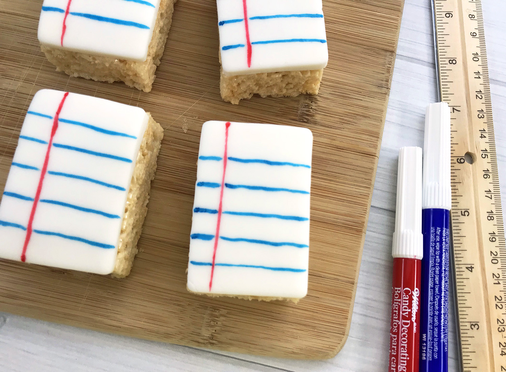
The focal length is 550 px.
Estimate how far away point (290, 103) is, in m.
0.271
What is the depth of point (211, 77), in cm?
27.2
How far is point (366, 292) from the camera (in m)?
0.263
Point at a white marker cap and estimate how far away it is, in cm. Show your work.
Pixel: (409, 205)
Edges: (406, 257), (410, 147)
Span in the image = √((410 − 406)² + (257 − 147)²) = 110 px
Actual span ≈ 5.0 cm
Depth = focal length × actual span / span in the image = 550 × 5.0 / 110 = 25.0 cm
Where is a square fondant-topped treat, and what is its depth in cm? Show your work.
Pixel: (251, 212)
Edges: (245, 297), (257, 124)
Span in the image = √((257 − 245)² + (297 − 124)²) = 173 px
Actual span ≈ 7.3 cm
Depth = focal length × actual span / span in the image = 550 × 7.3 / 173 = 23.2 cm
